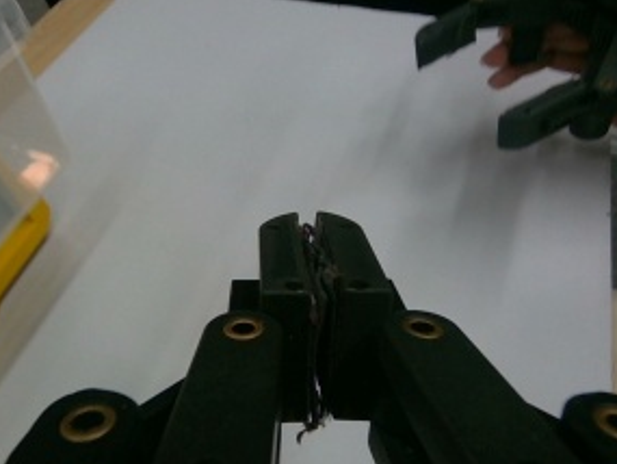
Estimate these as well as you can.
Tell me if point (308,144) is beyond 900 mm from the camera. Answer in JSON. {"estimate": false}
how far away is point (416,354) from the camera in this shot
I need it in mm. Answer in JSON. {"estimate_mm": 69}
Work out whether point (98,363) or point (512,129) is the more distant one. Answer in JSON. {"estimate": "point (98,363)"}
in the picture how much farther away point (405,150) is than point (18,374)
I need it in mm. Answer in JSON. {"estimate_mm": 104}
